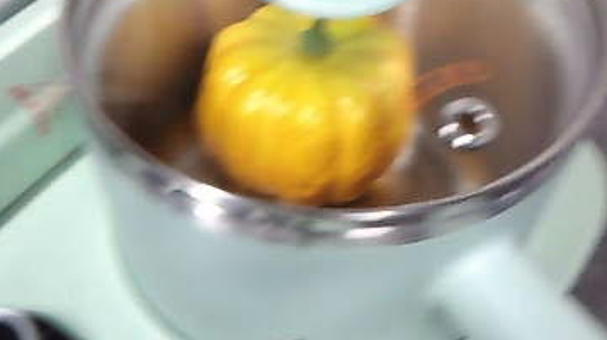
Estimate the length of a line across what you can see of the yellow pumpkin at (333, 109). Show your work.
Real size: about 7.7 cm
Edge pixels: (199, 94), (412, 119)
Size in pixels = sqrt((412 - 199)^2 + (119 - 94)^2) = 214 px
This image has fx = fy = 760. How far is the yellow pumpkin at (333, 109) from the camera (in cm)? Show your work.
Distance = focal length * real size / size in pixels = 760 * 7.7 / 214 = 27.3 cm
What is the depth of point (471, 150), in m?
0.272
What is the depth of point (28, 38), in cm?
29.3
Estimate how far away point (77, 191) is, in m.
0.299
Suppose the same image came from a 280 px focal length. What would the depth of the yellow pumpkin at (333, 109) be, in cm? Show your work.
Distance = focal length * real size / size in pixels = 280 * 7.7 / 214 = 10.1 cm
